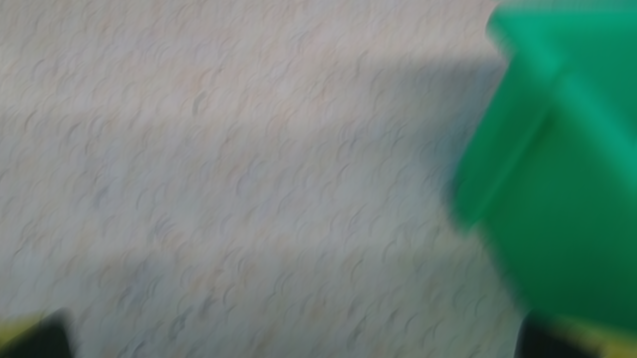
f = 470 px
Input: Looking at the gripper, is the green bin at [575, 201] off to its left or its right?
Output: right
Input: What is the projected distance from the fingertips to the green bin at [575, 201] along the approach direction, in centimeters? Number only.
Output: 5.0
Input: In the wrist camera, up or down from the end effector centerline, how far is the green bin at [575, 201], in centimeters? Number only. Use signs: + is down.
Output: -0.5
